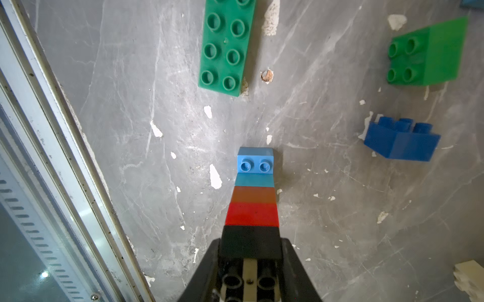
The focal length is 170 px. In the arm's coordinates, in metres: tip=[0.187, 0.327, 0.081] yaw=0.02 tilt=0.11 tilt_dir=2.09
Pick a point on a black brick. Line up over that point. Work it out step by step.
Black brick: at (250, 232)
Going straight down, the gripper lands at: (248, 249)
Gap right in the picture ~ 0.001 m
Gap up in the picture ~ 0.011 m
Picture right, in the arm's axes = (cos(yaw), sin(yaw)) = (cos(0.02), sin(0.02)) = (1.000, 0.020)
Picture up, in the arm's axes = (-sin(yaw), cos(yaw)) = (-0.020, 1.000)
Move = gap right * picture right + gap up * picture up = 0.001 * (1.000, 0.020) + 0.011 * (-0.020, 1.000) = (0.001, 0.011) m
Goal = tip + move = (0.187, 0.327) + (0.001, 0.011) = (0.188, 0.338) m
Distance to move = sqrt(0.001**2 + 0.011**2) = 0.011 m
Already lined up (within 0.02 m)? 0.011 < 0.02, so yes
